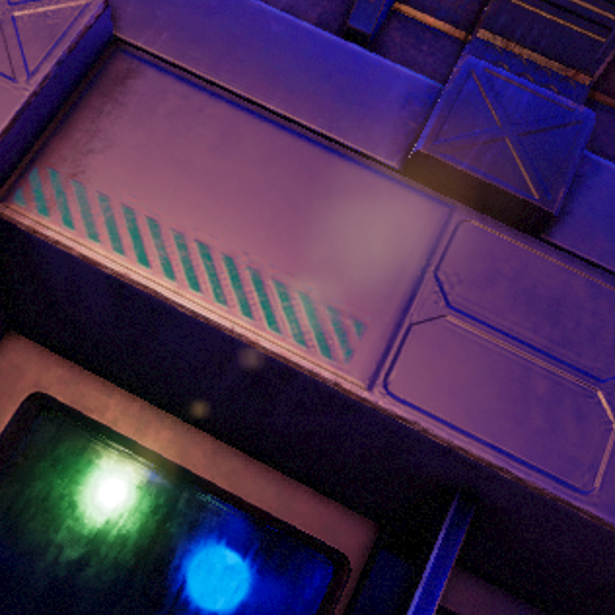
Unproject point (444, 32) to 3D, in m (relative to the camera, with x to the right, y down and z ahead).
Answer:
(0.44, -0.91, 2.35)

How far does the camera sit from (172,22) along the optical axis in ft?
6.37

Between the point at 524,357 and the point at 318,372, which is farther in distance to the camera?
the point at 524,357

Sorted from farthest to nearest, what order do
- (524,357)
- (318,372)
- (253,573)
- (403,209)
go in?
1. (253,573)
2. (403,209)
3. (524,357)
4. (318,372)

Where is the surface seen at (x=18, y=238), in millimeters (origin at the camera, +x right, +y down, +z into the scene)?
(-792, -185, 1642)

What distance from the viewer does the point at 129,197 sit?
169 cm

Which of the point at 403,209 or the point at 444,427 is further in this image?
the point at 403,209

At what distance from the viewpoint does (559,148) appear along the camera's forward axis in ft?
6.13

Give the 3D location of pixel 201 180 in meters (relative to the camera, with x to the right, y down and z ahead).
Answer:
(-0.30, -0.34, 1.76)

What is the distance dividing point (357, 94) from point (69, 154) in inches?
33.5

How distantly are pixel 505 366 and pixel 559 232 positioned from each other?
0.44 metres

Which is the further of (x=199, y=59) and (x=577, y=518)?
(x=199, y=59)

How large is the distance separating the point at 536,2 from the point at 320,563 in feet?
6.23

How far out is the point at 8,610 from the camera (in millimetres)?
1802

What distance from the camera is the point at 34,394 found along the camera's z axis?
1956 millimetres

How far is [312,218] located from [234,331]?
399 mm

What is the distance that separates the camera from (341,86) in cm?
195

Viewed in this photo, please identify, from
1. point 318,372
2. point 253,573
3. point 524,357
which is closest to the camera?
point 318,372

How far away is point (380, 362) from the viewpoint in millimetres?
1630

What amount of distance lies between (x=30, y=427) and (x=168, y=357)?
70cm

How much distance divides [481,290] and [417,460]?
49 cm

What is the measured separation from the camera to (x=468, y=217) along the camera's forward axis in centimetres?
186

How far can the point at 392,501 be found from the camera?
6.09 feet
